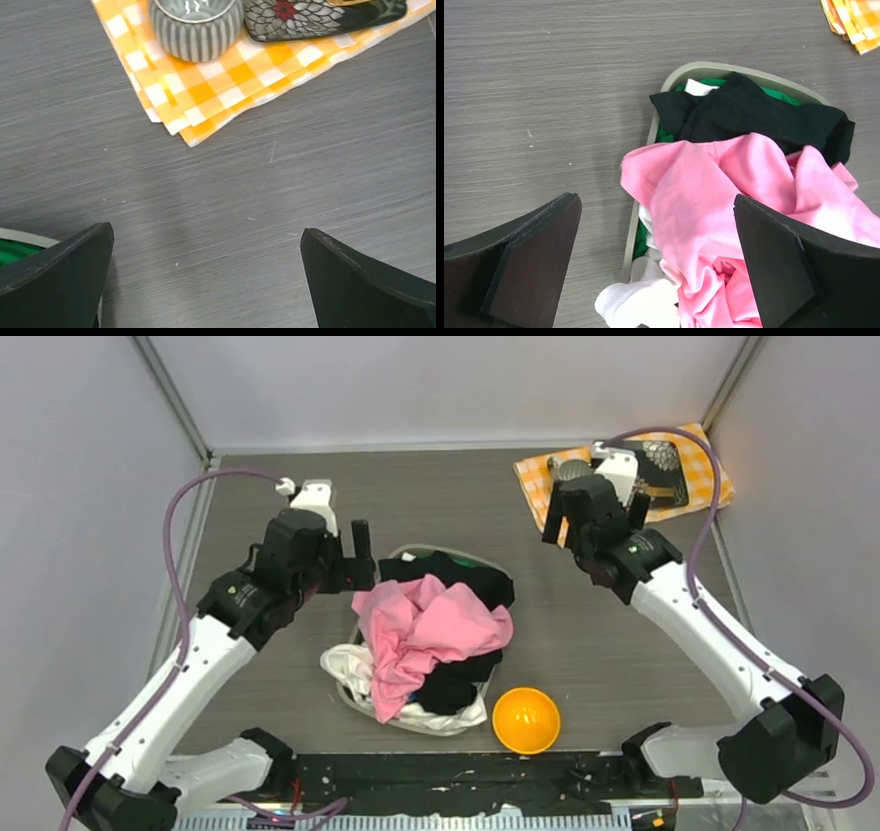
Input: Am I, at my fingertips, closer than 0.48 meters to the ribbed grey cup at (x=195, y=22)?
Output: Yes
Input: Hey, is the flowered dark dish at (x=319, y=11) within 0.76 meters of your fingertips right now?
Output: Yes
